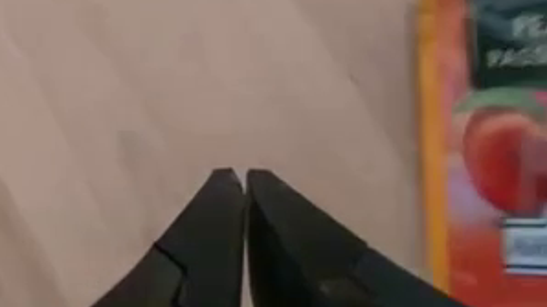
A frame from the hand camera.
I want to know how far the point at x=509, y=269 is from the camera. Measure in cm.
13.9 centimeters
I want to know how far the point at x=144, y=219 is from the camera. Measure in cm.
15.4 centimeters
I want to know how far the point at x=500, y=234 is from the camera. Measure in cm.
13.9 centimeters
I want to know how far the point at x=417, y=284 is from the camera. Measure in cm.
6.9 centimeters
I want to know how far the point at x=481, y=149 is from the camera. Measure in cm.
13.9 centimeters
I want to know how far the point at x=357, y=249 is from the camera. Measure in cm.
7.6 centimeters
